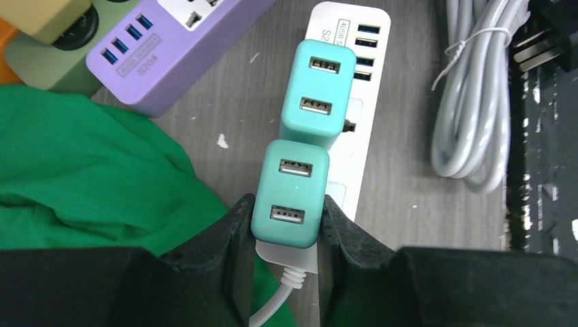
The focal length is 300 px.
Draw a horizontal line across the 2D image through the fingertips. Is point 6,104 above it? Yes.
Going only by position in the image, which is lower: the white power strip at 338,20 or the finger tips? The finger tips.
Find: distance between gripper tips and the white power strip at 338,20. About 4.4 inches.
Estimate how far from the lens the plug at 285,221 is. About 4.4 inches.
